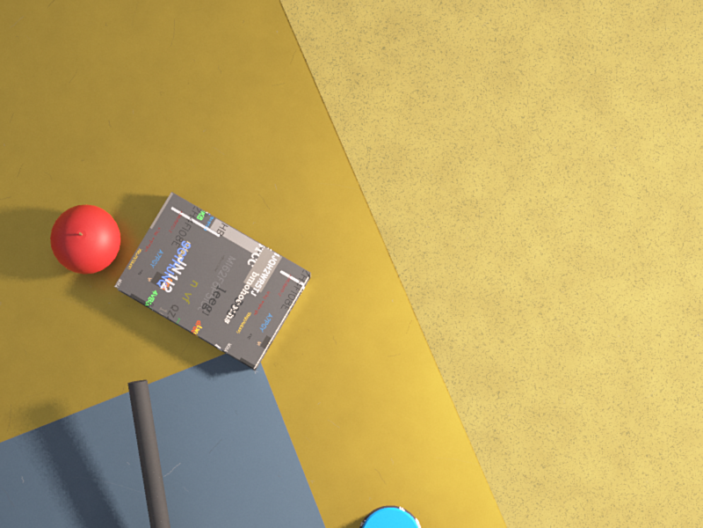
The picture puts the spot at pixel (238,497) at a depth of eight feet.
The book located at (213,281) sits eight feet from the camera.
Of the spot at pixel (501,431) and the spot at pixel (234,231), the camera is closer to the spot at pixel (234,231).
